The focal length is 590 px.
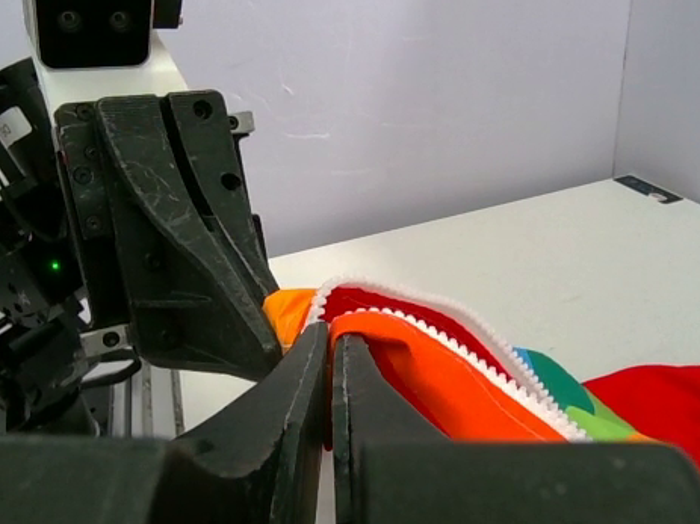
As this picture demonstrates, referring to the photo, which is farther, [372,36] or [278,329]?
[372,36]

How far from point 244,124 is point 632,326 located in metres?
0.47

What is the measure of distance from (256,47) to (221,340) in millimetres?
581

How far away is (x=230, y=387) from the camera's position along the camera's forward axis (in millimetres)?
568

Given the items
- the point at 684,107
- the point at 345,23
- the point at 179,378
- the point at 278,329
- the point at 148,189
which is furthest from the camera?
the point at 684,107

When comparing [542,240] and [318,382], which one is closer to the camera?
[318,382]

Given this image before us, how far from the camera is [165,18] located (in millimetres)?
243

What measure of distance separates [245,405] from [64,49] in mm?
189

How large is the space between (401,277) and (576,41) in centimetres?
42.7

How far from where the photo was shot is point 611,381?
19.50 inches

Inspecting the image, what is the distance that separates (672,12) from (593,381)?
1.782ft

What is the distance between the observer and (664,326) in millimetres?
569

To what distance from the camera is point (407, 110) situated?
0.80m

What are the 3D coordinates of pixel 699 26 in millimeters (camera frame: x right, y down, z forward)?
(435, -294, 731)

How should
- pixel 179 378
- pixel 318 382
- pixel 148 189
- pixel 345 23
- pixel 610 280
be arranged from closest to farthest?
pixel 318 382, pixel 148 189, pixel 179 378, pixel 610 280, pixel 345 23

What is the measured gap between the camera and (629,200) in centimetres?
83.4

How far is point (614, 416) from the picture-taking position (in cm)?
43.3

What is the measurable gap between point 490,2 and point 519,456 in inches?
32.41

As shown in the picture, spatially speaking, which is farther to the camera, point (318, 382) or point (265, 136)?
point (265, 136)

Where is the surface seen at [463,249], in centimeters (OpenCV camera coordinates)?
(14.5, -1.5, 75.7)

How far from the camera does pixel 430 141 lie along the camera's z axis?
0.82 metres

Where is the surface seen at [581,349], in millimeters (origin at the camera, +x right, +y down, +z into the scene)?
(219, 83, 556)

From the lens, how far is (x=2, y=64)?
625 millimetres
